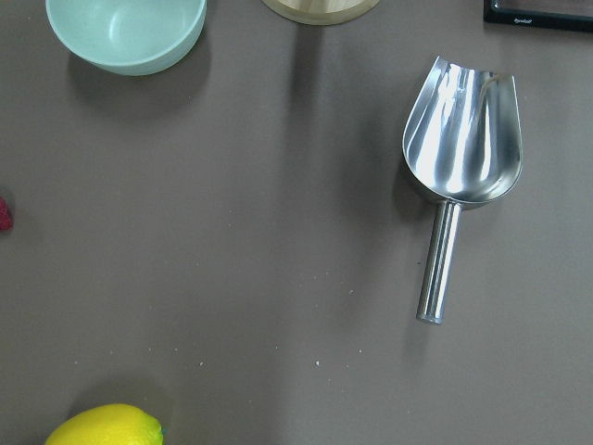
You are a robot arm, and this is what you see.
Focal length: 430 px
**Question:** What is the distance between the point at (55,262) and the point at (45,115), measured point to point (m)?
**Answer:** 0.138 meters

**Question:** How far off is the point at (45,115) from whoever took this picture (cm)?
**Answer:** 39.7 centimeters

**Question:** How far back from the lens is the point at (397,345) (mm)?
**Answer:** 359 millimeters

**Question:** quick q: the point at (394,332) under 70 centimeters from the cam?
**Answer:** Yes

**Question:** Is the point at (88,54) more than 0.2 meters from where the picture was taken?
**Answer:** Yes

